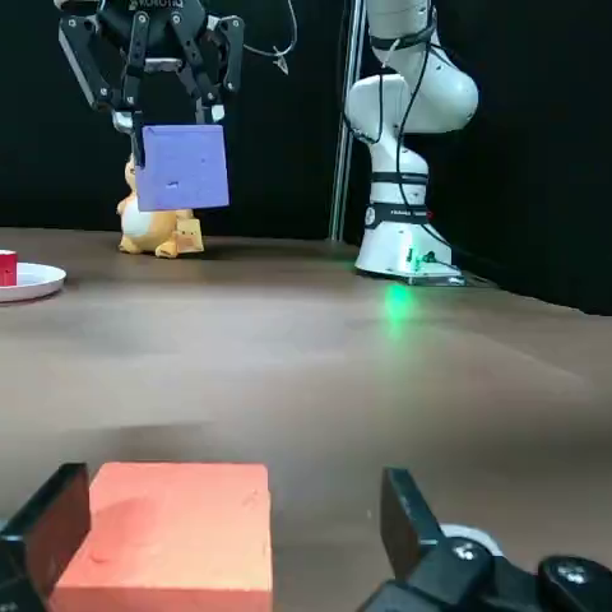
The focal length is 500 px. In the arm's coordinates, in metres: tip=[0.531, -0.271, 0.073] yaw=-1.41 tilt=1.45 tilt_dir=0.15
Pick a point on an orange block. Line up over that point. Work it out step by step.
Orange block: pixel (179, 541)
Spot straight below the gripper: (237, 498)
Error right in the picture ≈ -0.015 m
Error up in the picture ≈ -0.020 m
Picture right, in the arm's axes = (cos(yaw), sin(yaw)) = (cos(-1.41), sin(-1.41)) = (0.160, -0.987)
Picture up, in the arm's axes = (-sin(yaw), cos(yaw)) = (0.987, 0.160)
Move = error right * picture right + error up * picture up = -0.015 * (0.160, -0.987) + (-0.020) * (0.987, 0.160) = (-0.022, 0.012) m
Goal = tip + move = (0.531, -0.271) + (-0.022, 0.012) = (0.509, -0.259) m
Distance to move = sqrt((-0.022)^2 + 0.012^2) = 0.025 m
Lined up before the move (within 0.02 m)? 0.025 >= 0.02, so no
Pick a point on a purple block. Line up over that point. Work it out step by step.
Purple block: pixel (184, 175)
Spot straight below the gripper: (237, 498)
Error right in the picture ≈ -0.059 m
Error up in the picture ≈ 0.235 m
Picture right, in the arm's axes = (cos(yaw), sin(yaw)) = (cos(-1.41), sin(-1.41)) = (0.160, -0.987)
Picture up, in the arm's axes = (-sin(yaw), cos(yaw)) = (0.987, 0.160)
Move = error right * picture right + error up * picture up = -0.059 * (0.160, -0.987) + 0.235 * (0.987, 0.160) = (0.223, 0.096) m
Goal = tip + move = (0.531, -0.271) + (0.223, 0.096) = (0.754, -0.175) m
Distance to move = sqrt(0.223^2 + 0.096^2) = 0.243 m
Lined up before the move (within 0.02 m)? 0.243 >= 0.02, so no
